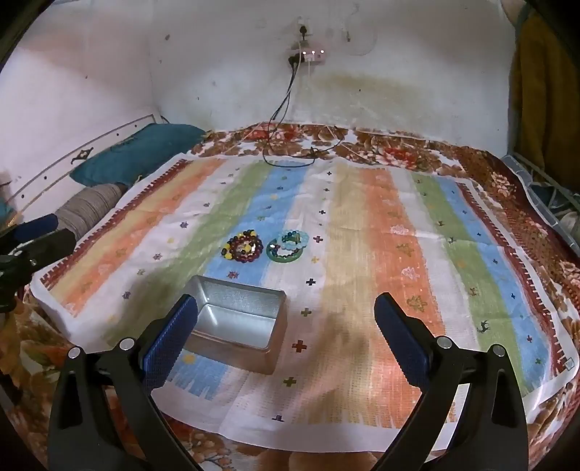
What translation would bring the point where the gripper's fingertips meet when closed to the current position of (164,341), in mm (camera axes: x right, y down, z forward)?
(-52, 6, -56)

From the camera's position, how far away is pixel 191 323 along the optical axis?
3.97 inches

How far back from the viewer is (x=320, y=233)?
476 millimetres

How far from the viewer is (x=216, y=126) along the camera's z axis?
1114 millimetres

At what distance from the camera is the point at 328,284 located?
1.203 feet

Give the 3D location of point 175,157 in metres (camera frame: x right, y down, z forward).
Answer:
(-0.540, -0.375, 0.909)

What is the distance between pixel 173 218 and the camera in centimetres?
54.3

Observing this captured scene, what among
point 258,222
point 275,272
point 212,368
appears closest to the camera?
point 212,368

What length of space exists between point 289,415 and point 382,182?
690 millimetres

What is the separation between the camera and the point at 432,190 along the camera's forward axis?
2.104 feet

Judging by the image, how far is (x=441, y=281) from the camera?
0.352 metres

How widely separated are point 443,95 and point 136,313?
136.7cm

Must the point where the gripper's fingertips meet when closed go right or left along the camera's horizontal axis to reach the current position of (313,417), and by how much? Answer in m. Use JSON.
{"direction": "right", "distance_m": 0.025}

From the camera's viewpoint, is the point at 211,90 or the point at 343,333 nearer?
the point at 343,333

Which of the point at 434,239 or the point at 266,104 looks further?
the point at 266,104

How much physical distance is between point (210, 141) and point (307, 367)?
109.3cm

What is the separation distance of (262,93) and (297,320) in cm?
107.4

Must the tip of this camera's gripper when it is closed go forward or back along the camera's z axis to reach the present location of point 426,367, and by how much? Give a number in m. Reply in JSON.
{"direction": "back", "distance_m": 0.071}

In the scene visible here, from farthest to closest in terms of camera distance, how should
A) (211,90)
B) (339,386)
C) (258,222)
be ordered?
(211,90) → (258,222) → (339,386)

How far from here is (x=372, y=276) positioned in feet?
1.237

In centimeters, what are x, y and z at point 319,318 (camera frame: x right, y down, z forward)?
(4.5, 12.1, 31.6)

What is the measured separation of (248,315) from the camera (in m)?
0.324

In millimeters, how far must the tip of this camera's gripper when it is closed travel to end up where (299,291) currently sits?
237

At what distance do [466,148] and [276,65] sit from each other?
40.76 inches

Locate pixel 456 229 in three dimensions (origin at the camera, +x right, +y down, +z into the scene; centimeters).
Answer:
(45.1, -2.0, 47.8)

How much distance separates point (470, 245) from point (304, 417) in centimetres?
53.2

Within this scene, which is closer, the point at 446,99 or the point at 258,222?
the point at 258,222
